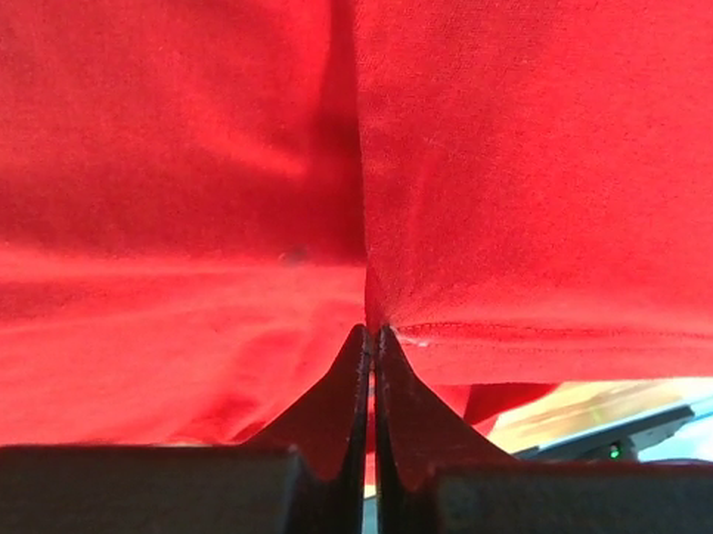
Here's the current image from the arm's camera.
**Question:** What's the depth to the spot at (33, 108), in meters? Number only.
**Answer:** 0.117

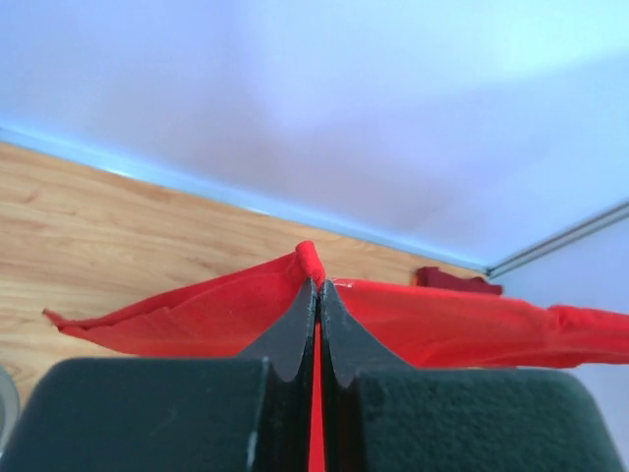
**Question:** What's the depth to the spot at (504, 268), in meters? Number only.
**Answer:** 1.046

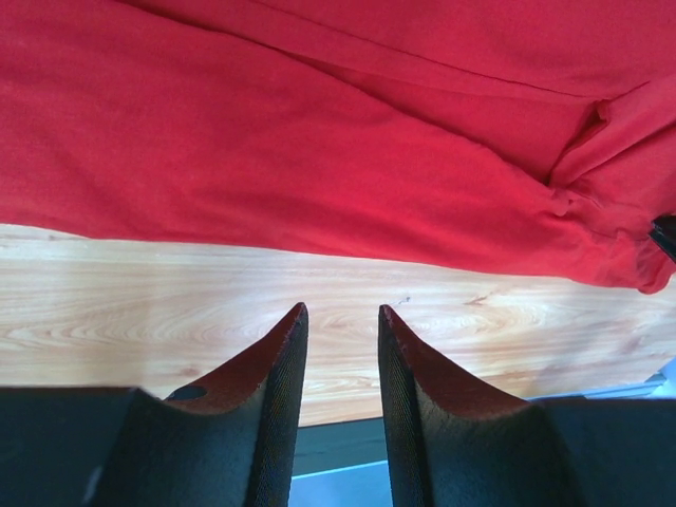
**Question:** What's the depth to the spot at (201, 406), in meters? Number only.
**Answer:** 0.063

